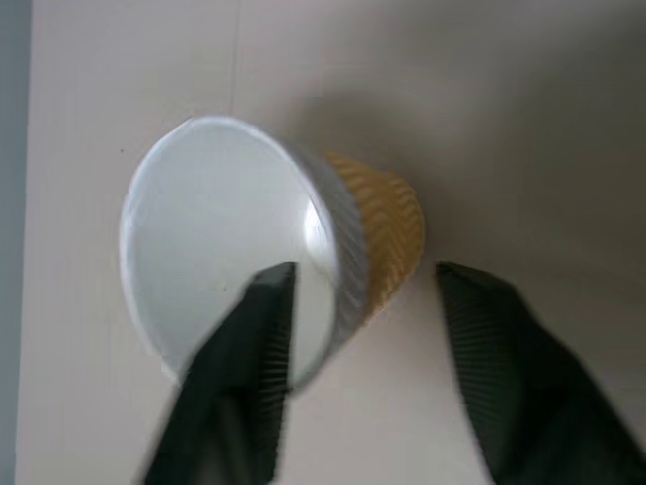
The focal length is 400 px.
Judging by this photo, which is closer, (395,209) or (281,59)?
(395,209)

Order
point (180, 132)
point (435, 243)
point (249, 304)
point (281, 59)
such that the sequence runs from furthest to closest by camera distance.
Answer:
1. point (281, 59)
2. point (435, 243)
3. point (180, 132)
4. point (249, 304)

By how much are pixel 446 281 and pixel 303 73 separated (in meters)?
0.12

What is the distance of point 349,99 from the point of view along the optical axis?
16.5cm

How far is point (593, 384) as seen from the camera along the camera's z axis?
0.07 m

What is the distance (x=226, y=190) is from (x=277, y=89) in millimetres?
86

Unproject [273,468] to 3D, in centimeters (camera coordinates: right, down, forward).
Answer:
(-1.0, 4.3, 7.5)

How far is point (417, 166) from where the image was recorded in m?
0.15

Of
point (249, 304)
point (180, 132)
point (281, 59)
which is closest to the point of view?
point (249, 304)

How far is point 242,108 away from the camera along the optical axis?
0.684 feet

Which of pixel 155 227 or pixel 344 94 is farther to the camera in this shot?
pixel 344 94

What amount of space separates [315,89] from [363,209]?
0.09 m

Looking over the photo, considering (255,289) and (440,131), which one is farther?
(440,131)

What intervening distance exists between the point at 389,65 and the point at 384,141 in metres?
0.03

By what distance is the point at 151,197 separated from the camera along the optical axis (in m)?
0.12

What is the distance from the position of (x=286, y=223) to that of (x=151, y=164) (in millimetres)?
59

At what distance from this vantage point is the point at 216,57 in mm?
220

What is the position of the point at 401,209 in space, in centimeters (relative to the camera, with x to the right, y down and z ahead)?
(2.6, -1.2, 13.1)

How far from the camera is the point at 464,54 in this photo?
136 millimetres

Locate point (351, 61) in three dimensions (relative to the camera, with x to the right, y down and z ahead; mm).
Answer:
(12, -77, 164)

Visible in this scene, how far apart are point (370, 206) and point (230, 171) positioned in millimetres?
48

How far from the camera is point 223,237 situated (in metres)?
0.14

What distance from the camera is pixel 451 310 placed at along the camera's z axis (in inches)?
3.96
